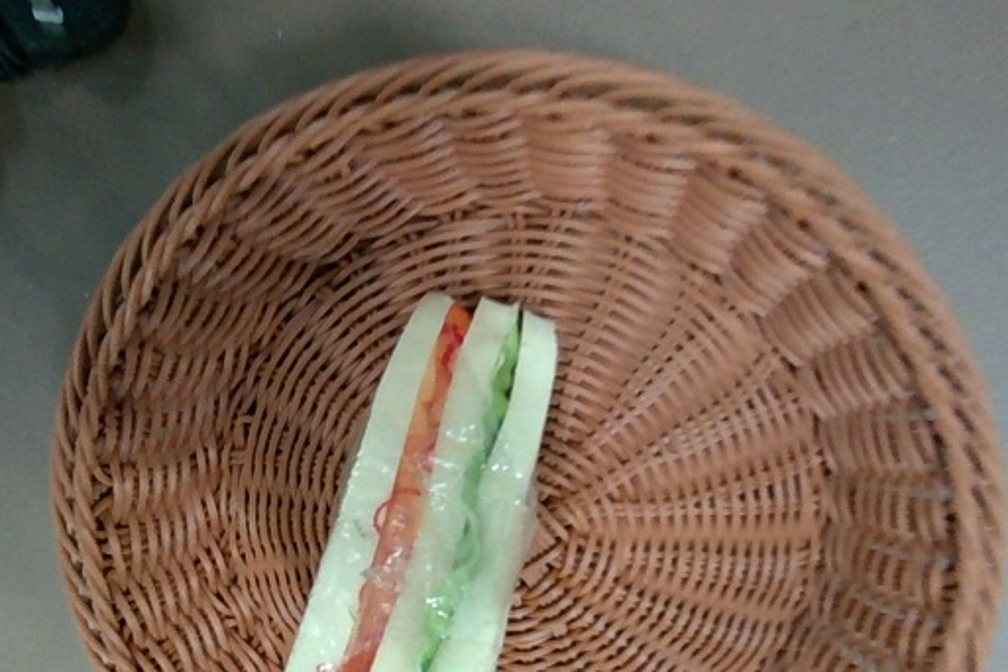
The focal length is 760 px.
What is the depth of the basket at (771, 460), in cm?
22.9
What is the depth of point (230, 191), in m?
0.219
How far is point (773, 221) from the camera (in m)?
0.207
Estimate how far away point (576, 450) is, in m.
0.262
